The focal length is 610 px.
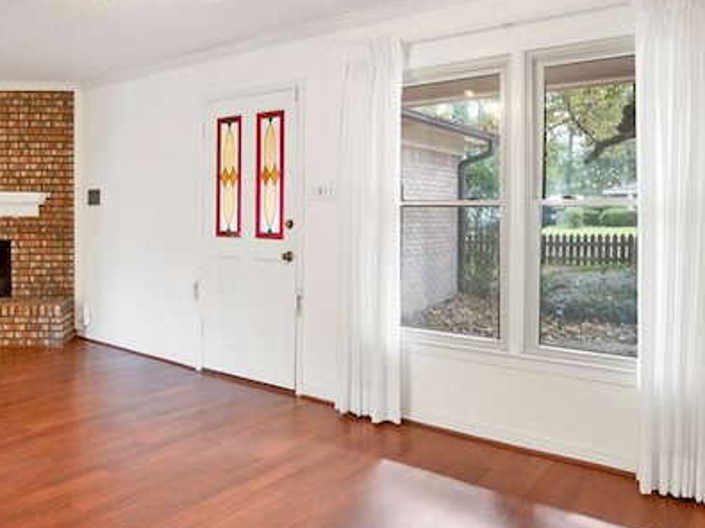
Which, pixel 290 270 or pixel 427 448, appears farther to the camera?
pixel 290 270

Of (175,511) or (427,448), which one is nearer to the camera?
(175,511)

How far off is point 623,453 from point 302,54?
305cm

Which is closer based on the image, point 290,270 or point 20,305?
point 290,270

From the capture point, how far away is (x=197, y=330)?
489 cm

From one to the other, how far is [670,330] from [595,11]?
160 centimetres

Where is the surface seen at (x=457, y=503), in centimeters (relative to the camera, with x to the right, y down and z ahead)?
(45, 104, 279)

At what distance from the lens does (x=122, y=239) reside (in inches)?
213

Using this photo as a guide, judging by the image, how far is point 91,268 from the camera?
5.71 m

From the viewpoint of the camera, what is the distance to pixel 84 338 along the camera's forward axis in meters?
5.82

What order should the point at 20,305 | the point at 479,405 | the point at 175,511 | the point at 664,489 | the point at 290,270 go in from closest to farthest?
the point at 175,511
the point at 664,489
the point at 479,405
the point at 290,270
the point at 20,305

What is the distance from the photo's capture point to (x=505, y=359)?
3.52 m

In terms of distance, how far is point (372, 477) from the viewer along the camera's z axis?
119 inches

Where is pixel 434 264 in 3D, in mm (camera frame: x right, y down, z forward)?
(489, -1, 3816)

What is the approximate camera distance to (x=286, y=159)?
4.28 metres

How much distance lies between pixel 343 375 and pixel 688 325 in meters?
1.88

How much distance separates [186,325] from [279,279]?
1116mm

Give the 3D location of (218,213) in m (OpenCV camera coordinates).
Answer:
(-1.07, -0.41, 4.71)

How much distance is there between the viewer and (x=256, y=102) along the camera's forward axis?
4409 mm

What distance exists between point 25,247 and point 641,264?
526 cm

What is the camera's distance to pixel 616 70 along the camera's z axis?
325 cm

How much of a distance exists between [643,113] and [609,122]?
29cm

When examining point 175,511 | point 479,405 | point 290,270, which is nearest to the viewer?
point 175,511
